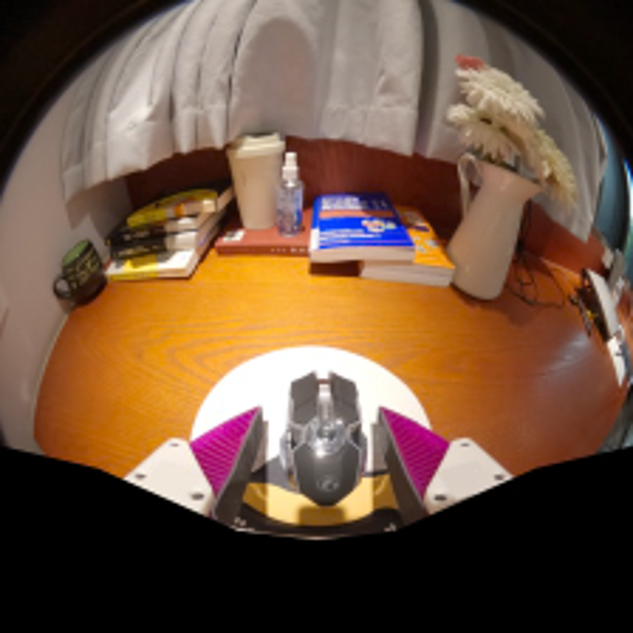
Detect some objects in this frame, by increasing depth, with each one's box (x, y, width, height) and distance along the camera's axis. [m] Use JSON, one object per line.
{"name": "white round mouse pad", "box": [189, 345, 241, 127], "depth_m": 0.239}
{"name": "white pitcher vase", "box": [446, 153, 94, 147], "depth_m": 0.302}
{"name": "beige travel cup", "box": [226, 133, 59, 96], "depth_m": 0.305}
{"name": "clear spray bottle", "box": [277, 153, 28, 84], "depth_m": 0.334}
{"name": "yellow book", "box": [362, 206, 93, 79], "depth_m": 0.335}
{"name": "yellow book", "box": [127, 181, 105, 45], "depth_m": 0.341}
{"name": "blue book", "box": [308, 192, 107, 71], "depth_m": 0.364}
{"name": "red book", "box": [215, 209, 96, 48], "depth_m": 0.386}

